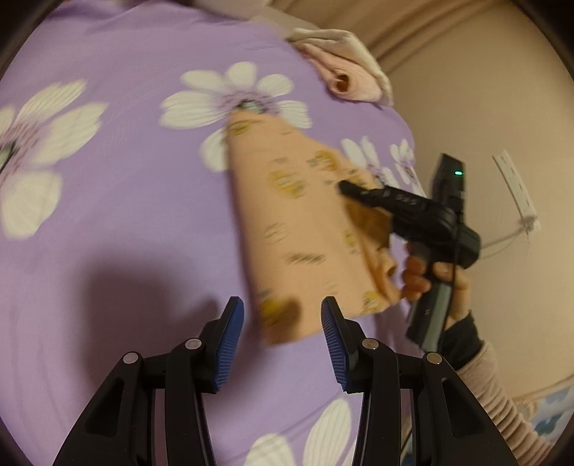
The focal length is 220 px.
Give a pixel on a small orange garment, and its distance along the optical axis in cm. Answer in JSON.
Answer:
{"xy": [297, 229], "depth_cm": 18.0}

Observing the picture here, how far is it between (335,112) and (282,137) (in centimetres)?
26.1

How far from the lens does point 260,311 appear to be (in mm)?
149

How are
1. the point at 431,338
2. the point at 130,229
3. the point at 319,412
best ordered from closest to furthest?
the point at 130,229 < the point at 319,412 < the point at 431,338

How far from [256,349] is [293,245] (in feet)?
0.281

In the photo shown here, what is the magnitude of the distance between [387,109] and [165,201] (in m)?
0.744

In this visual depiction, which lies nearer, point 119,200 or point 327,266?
point 119,200

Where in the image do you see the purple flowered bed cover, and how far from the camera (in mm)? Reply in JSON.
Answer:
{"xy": [107, 222], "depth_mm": 121}

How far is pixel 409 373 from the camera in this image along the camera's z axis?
2.48 inches

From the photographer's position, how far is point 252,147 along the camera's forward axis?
19.9 centimetres

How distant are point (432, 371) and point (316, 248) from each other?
0.137m

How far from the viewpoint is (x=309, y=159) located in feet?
0.794

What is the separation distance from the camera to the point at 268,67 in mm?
317

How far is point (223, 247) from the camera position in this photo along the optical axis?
17.3 centimetres

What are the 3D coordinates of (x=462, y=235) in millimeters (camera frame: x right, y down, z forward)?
(176, -11, 169)

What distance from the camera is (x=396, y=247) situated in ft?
1.178

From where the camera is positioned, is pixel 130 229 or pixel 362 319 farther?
pixel 362 319

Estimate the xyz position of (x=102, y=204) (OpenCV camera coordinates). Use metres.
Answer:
(-0.139, -0.031, 0.122)

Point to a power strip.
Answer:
[516,190]

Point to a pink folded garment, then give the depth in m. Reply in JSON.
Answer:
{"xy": [344, 79], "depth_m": 0.372}

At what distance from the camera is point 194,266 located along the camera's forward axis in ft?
0.499
